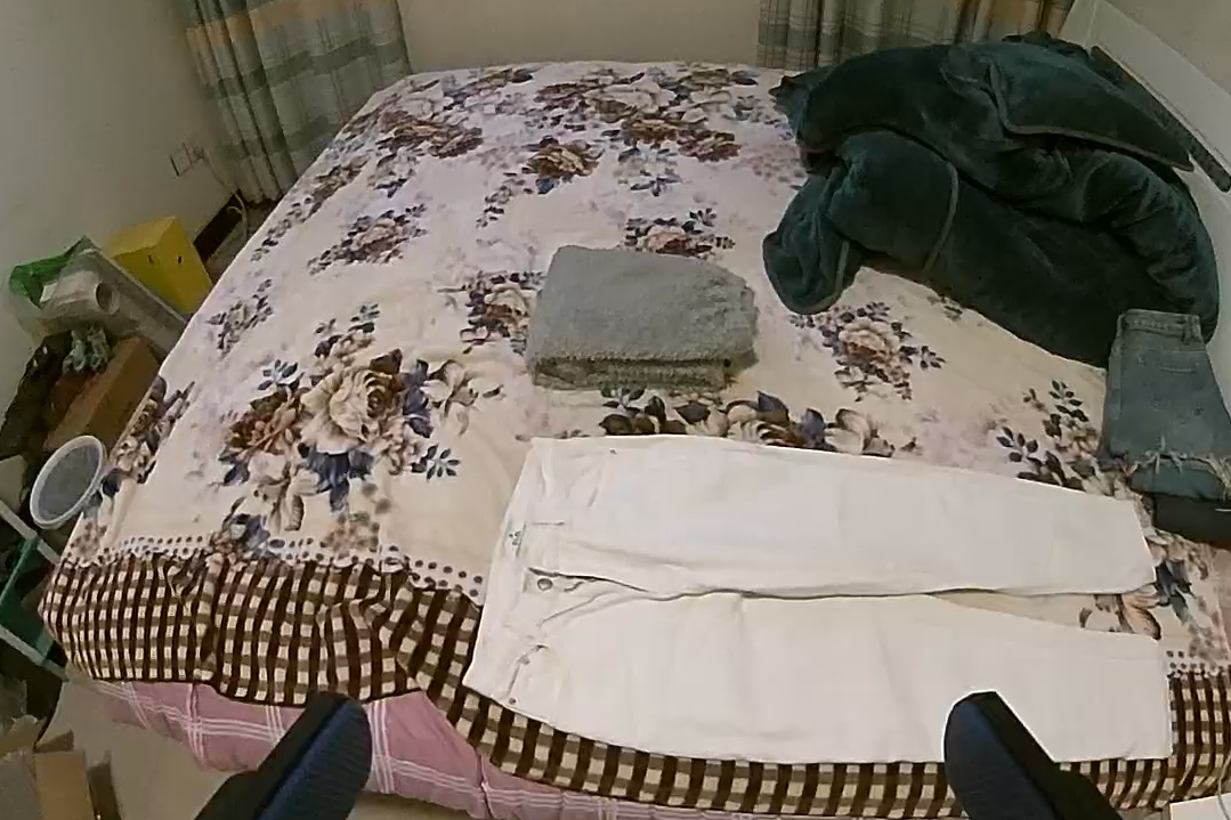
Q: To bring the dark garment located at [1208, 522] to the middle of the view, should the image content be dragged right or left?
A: left
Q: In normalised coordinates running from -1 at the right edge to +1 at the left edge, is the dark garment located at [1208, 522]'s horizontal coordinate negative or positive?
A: negative
